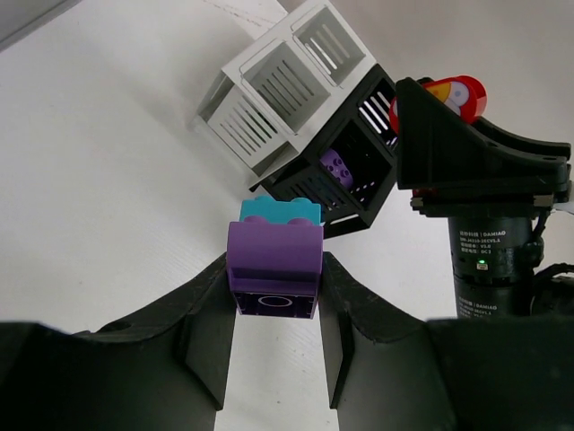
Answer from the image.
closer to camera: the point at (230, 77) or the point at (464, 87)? Comparing the point at (230, 77) and the point at (464, 87), the smaller distance from the camera belongs to the point at (464, 87).
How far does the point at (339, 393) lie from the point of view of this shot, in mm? The depth of the point at (339, 393) is 74 millimetres.
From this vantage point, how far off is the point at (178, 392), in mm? Along the camera's viewing axis, the point at (178, 392) is 72 millimetres out.
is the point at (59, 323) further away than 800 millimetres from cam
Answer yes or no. no
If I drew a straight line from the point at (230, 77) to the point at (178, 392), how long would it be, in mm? The real-world distance between the point at (230, 77) and the point at (178, 392) is approximately 301 millimetres.
